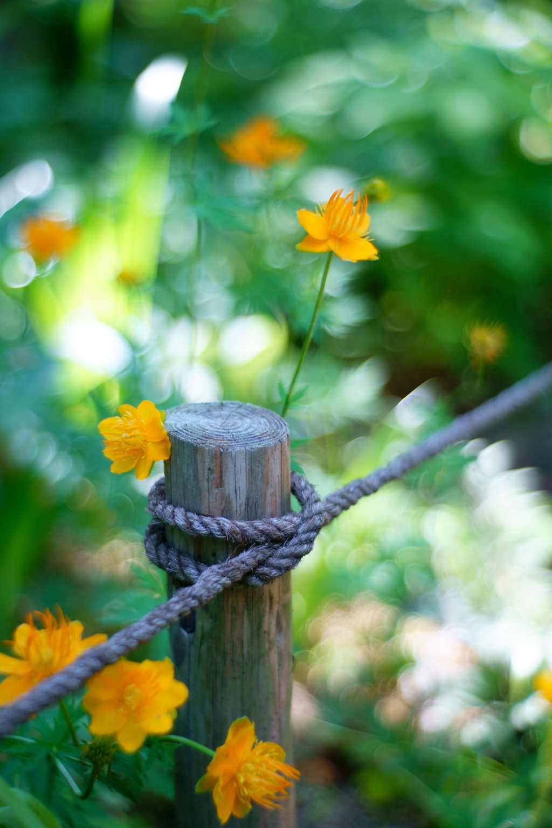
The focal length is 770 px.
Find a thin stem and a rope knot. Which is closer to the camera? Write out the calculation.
Thin stem: at (308, 333), depth ~ 55.0 cm
Rope knot: at (253, 535), depth ~ 45.4 cm
Comparison: 45.4 < 55.0
Answer: rope knot
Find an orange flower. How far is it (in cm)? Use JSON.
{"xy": [134, 701], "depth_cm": 43.1}
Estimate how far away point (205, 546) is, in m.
0.48
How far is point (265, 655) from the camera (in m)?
0.51
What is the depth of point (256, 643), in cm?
50.1
